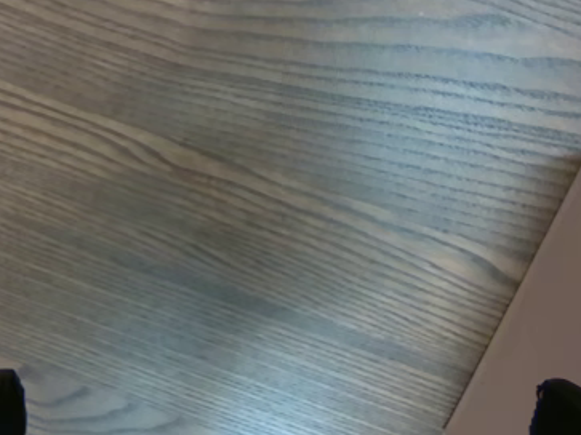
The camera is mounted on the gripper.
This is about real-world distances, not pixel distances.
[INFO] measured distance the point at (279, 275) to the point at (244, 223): 4 cm
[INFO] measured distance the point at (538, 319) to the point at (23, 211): 29 cm
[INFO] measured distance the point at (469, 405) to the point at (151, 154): 23 cm
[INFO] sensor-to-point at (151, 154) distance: 29 cm
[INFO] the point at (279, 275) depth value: 30 cm
